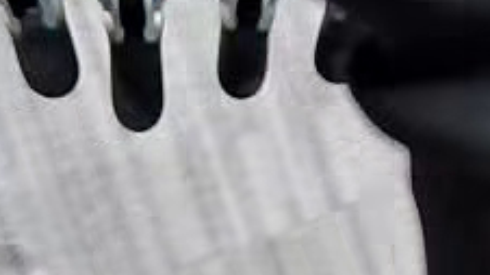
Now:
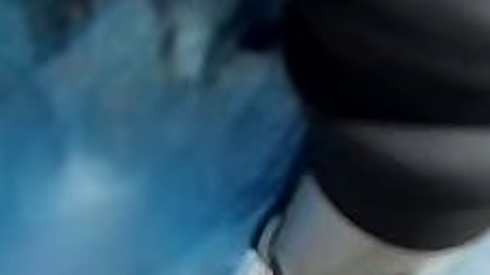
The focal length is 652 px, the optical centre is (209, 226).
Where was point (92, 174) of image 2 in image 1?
out of view
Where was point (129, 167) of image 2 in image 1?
out of view
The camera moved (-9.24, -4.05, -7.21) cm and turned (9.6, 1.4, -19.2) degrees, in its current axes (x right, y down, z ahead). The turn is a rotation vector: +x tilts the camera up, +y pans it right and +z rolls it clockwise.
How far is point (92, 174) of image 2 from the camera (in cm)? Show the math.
Match in image 1: out of view, so can't triangulate
Depth ≈ 8.8 cm
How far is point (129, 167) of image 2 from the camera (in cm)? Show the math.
Match in image 1: out of view, so can't triangulate
Depth ≈ 8.7 cm
